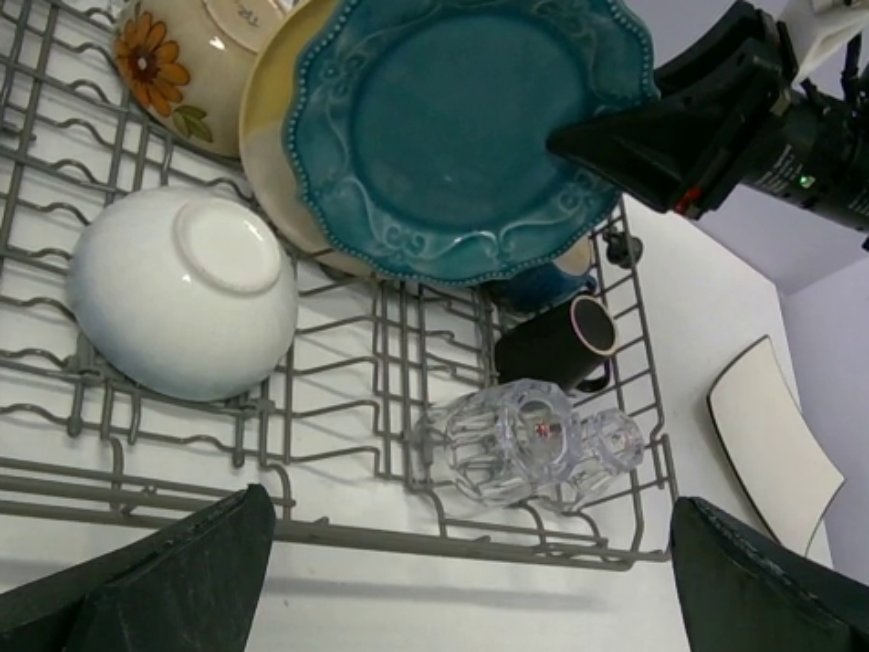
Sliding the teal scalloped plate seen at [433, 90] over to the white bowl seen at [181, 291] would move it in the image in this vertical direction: down.
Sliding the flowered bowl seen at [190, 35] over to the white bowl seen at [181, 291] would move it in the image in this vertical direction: down.
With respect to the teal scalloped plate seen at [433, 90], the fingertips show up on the right side of the frame.
